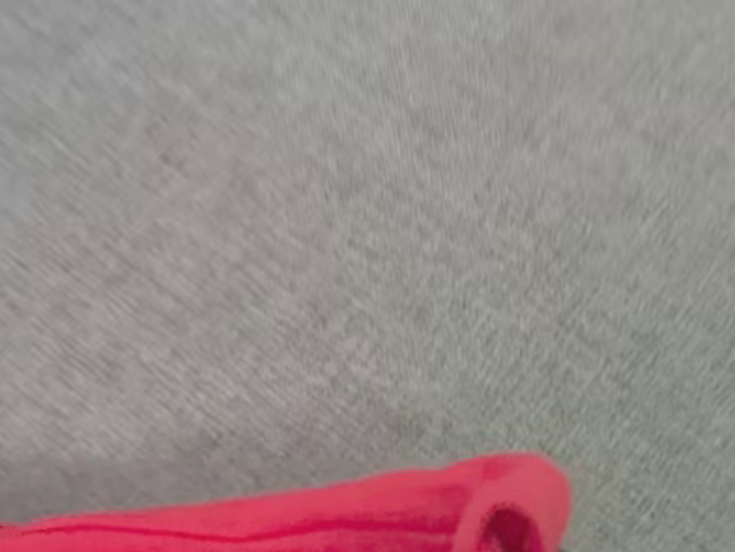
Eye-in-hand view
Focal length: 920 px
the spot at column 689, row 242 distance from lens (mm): 168
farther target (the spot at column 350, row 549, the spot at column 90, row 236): spot at column 90, row 236
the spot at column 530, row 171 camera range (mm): 174
